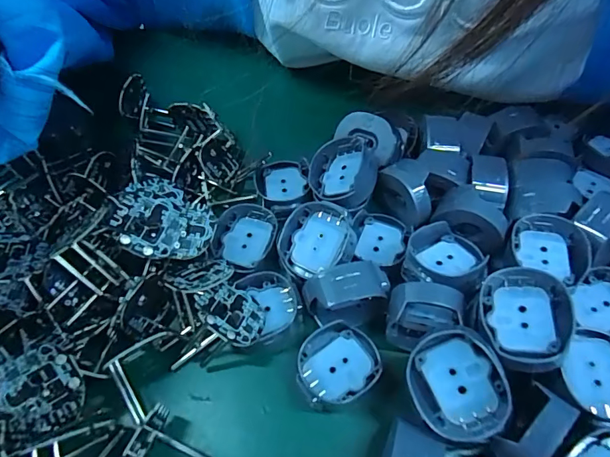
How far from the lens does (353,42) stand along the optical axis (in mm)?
194

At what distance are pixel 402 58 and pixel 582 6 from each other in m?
0.07

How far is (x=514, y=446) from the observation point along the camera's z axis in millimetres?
116

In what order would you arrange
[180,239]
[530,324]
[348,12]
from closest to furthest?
[530,324], [180,239], [348,12]

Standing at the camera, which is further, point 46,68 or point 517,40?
point 517,40

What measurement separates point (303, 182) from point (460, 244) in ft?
0.23

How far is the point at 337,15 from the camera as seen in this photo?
187 mm

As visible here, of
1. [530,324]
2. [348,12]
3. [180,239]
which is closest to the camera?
[530,324]

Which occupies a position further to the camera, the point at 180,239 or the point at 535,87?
the point at 535,87

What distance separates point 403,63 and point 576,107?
81 millimetres

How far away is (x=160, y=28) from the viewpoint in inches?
10.30

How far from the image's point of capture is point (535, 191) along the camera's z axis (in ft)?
0.55

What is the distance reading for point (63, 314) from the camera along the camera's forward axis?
150 millimetres

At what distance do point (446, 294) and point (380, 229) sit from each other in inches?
1.75

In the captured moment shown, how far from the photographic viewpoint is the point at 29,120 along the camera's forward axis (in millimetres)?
153

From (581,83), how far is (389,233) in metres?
0.10

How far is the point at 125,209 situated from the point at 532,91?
0.579 feet

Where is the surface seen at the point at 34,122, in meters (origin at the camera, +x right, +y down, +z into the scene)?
(-0.095, -0.038, 0.155)

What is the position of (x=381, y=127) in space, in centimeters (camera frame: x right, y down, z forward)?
(3.3, -4.3, 18.3)

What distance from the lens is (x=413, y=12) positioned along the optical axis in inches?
7.14

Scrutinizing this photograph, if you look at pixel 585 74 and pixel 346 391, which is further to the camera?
pixel 585 74

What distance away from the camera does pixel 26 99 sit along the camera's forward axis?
0.480 feet

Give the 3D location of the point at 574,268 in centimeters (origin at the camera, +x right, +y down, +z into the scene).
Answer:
(9.2, 1.4, 14.6)
